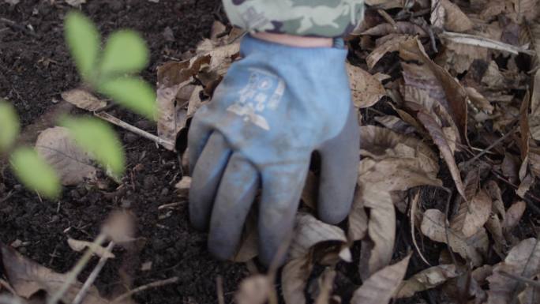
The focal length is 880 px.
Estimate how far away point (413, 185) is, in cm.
76.5
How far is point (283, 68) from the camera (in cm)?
66.5
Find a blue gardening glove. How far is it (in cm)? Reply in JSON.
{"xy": [273, 144], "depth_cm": 65.8}
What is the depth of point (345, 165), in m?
0.692
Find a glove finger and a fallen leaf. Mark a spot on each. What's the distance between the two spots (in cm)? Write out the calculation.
Glove finger: at (339, 173), depth ~ 69.3 cm
Fallen leaf: at (379, 228), depth ~ 72.4 cm
Gap in the image plane ~ 5.8 cm
Depth gap = 72.4 - 69.3 = 3.1 cm
Total distance = sqrt(gap in the image plane**2 + depth gap**2) = sqrt(5.8**2 + 3.1**2) = 6.6 cm
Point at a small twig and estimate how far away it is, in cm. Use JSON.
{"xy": [484, 43], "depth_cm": 88.8}
